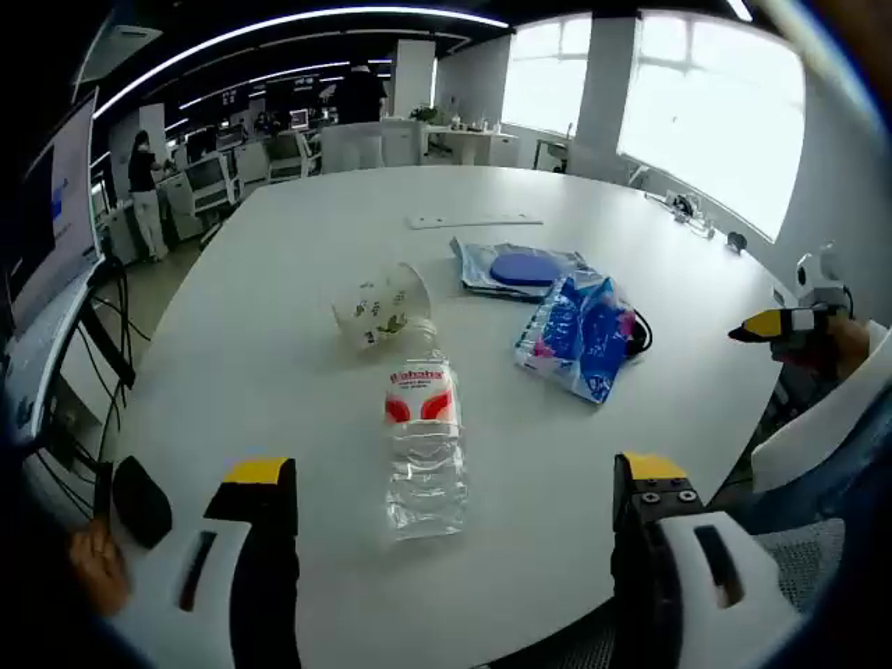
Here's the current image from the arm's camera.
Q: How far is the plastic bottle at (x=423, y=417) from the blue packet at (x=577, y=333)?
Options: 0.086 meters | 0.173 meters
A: 0.173 meters
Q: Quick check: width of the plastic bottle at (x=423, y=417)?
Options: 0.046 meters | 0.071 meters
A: 0.046 meters
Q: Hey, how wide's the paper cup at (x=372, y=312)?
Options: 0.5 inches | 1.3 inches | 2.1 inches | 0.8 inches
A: 2.1 inches
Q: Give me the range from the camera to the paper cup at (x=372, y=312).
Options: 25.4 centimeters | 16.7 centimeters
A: 25.4 centimeters
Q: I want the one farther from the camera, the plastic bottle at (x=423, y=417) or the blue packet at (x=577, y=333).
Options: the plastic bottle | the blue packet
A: the blue packet
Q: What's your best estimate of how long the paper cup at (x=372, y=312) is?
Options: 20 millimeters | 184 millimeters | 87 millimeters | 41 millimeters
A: 87 millimeters
